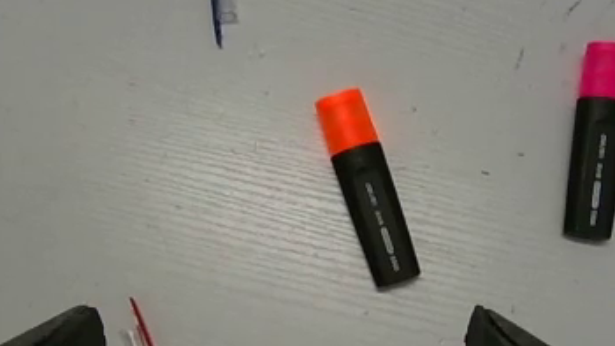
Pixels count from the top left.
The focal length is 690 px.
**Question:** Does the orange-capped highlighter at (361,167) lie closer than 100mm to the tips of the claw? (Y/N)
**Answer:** N

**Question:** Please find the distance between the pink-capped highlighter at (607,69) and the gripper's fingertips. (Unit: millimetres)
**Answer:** about 287mm

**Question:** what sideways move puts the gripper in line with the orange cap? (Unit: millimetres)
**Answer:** right by 22mm

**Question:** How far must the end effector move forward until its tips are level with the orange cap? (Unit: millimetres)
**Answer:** about 198mm

